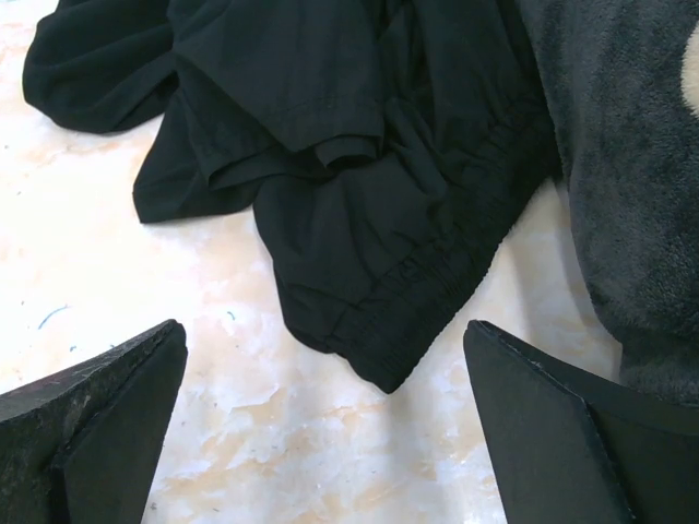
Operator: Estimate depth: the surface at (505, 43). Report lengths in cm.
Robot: From the lens, the surface at (505, 43) is about 27.1 centimeters away.
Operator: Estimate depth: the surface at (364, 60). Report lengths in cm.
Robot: From the lens, the surface at (364, 60) is about 24.6 centimeters away.
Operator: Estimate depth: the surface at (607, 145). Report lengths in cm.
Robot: From the lens, the surface at (607, 145) is about 19.4 centimeters away.
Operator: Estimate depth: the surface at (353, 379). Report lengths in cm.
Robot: From the lens, the surface at (353, 379) is about 24.3 centimeters away.
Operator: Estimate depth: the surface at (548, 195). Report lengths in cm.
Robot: From the lens, the surface at (548, 195) is about 29.3 centimeters away.
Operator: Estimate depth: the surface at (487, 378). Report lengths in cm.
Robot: From the lens, the surface at (487, 378) is about 13.1 centimeters away.
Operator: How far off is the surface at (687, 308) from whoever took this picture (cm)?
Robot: Judging by eye, the surface at (687, 308) is 15.3 centimeters from the camera.
